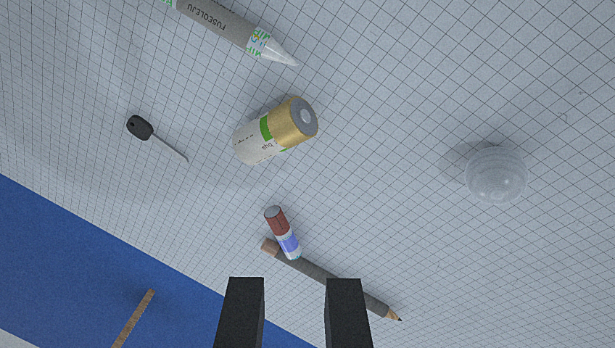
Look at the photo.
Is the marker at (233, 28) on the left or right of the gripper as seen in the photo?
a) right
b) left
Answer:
b) left
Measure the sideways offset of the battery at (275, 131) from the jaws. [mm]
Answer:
Left: 12 millimetres
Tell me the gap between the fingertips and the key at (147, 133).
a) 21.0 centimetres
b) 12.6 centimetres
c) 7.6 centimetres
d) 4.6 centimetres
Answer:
a) 21.0 centimetres
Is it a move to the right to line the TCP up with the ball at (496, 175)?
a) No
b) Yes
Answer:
b) Yes
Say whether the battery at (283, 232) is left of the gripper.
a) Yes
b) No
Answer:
a) Yes
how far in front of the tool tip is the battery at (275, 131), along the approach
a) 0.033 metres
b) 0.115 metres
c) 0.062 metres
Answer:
b) 0.115 metres
